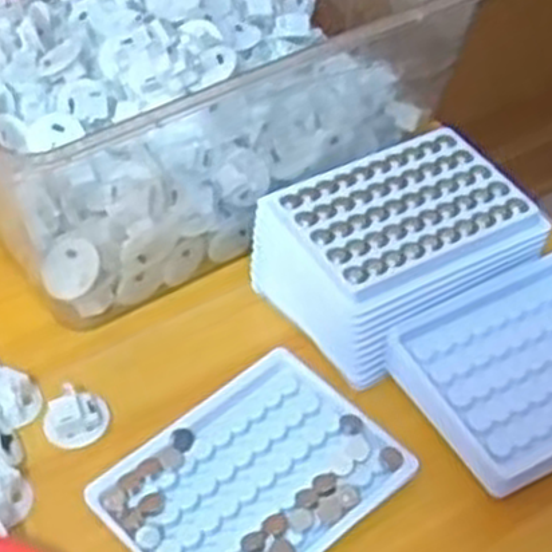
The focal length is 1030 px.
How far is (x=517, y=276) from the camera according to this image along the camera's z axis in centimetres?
55.5

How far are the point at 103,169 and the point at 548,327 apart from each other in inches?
9.87

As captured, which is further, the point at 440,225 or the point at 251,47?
the point at 251,47

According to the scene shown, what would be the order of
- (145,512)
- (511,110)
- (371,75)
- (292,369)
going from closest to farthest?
1. (145,512)
2. (292,369)
3. (371,75)
4. (511,110)

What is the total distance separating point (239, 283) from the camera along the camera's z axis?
23.15 inches

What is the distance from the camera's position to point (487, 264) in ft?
1.79

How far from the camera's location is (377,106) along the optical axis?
2.025 ft

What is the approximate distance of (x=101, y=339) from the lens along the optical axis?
562mm

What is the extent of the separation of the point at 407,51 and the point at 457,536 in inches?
11.00

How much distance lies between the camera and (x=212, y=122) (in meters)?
0.56

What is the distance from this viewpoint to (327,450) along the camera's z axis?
1.654ft

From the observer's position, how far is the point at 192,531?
0.47 metres

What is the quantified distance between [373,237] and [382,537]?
149 millimetres

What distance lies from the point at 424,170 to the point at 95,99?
7.48 inches

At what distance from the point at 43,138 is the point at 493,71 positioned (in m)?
0.68

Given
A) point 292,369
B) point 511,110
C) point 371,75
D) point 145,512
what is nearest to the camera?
point 145,512

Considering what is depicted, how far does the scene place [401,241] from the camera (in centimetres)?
53.1

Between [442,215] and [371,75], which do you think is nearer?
[442,215]

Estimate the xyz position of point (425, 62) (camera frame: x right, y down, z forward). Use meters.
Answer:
(0.087, -0.125, 0.601)

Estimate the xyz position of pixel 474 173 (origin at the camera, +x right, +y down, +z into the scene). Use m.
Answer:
(0.108, -0.056, 0.565)

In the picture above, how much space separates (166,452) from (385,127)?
9.55 inches

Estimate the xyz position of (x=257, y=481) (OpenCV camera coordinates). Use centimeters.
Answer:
(-0.9, 9.8, 49.4)

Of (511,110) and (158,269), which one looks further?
(511,110)
